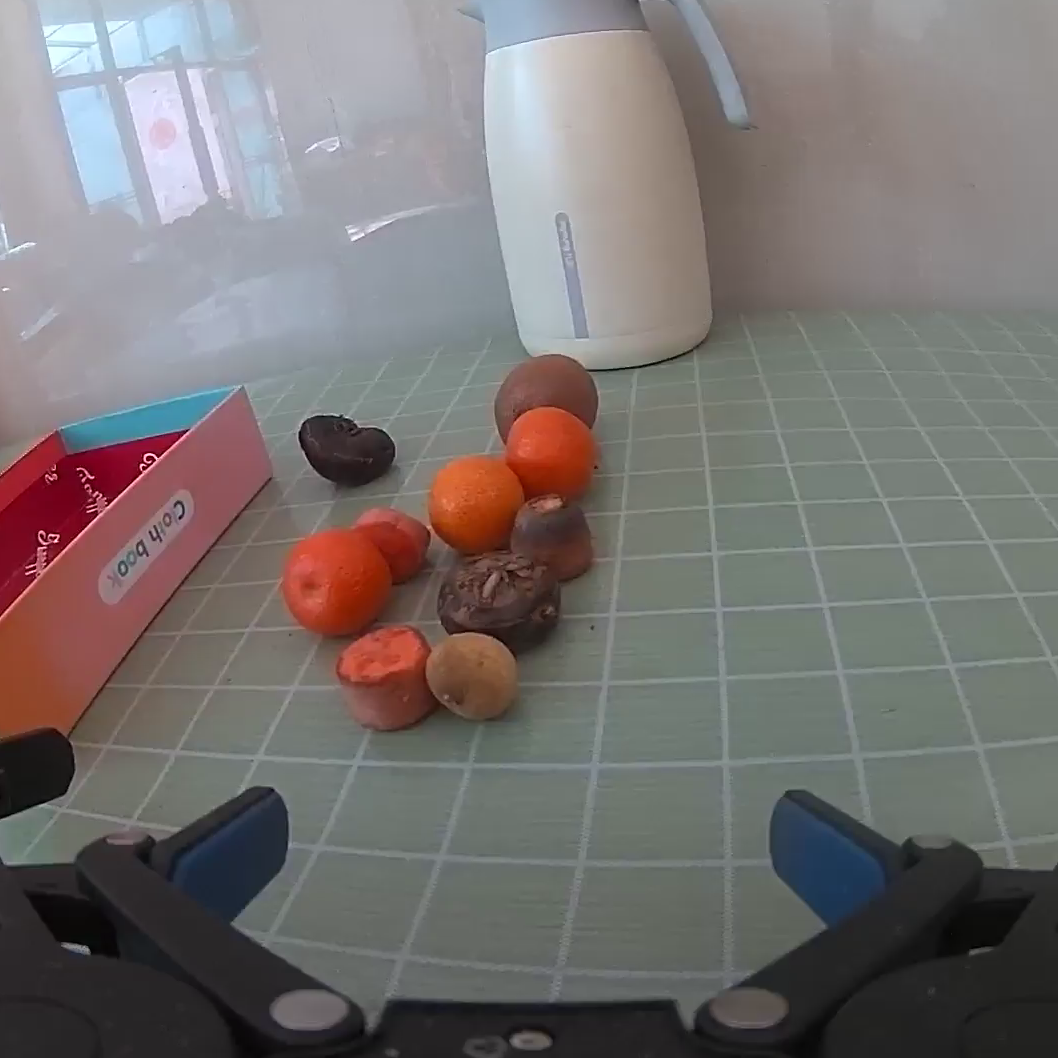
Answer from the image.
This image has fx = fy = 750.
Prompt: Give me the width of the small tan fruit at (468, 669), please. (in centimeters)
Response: Somewhere near 2.6 cm.

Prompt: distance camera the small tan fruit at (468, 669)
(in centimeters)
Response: Somewhere near 21.1 cm.

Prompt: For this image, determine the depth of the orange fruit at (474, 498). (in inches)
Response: Roughly 10.9 in.

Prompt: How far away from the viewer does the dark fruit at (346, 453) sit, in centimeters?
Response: 35.5 cm from the camera.

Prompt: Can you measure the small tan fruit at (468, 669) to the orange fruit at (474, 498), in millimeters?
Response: Looks like 88 mm.

